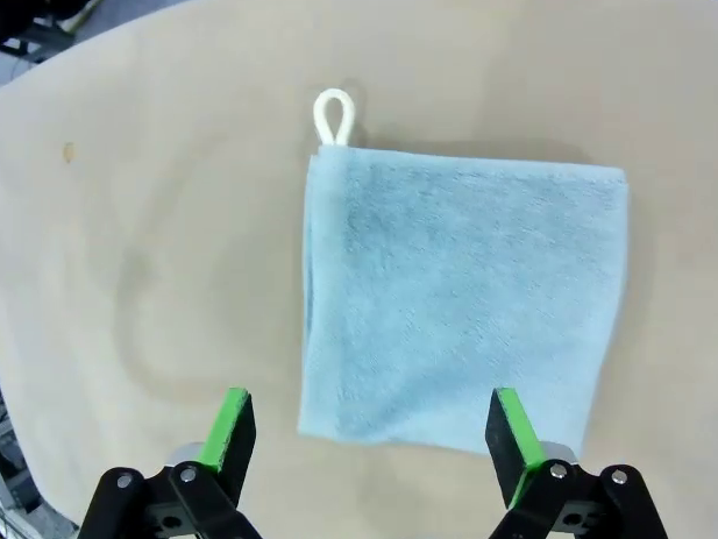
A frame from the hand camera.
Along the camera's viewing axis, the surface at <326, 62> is 230mm out.
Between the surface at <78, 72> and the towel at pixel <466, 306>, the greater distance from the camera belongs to the surface at <78, 72>.
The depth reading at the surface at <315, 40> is 229mm.
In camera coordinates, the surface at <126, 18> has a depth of 1261mm.
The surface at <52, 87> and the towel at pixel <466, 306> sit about 404mm from each other.
